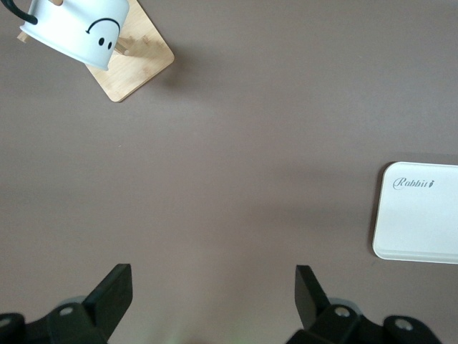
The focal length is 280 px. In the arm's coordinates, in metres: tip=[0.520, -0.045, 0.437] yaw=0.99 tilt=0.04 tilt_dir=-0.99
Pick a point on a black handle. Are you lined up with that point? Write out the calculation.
Black handle: at (24, 14)
Going straight down, the gripper lands at: (230, 177)
Offset right in the image ≈ -0.185 m
Offset up in the image ≈ 0.205 m
Image right, in the arm's axes = (cos(yaw), sin(yaw)) = (cos(0.99), sin(0.99)) = (0.549, 0.836)
Image up, in the arm's axes = (-sin(yaw), cos(yaw)) = (-0.836, 0.549)
Move = offset right * image right + offset up * image up = -0.185 * (0.549, 0.836) + 0.205 * (-0.836, 0.549) = (-0.273, -0.042) m
Target = tip + move = (0.520, -0.045) + (-0.273, -0.042) = (0.247, -0.087) m
Length of the move = sqrt((-0.273)^2 + (-0.042)^2) = 0.276 m
Lined up (within 0.02 m)? 0.276 >= 0.02, so no
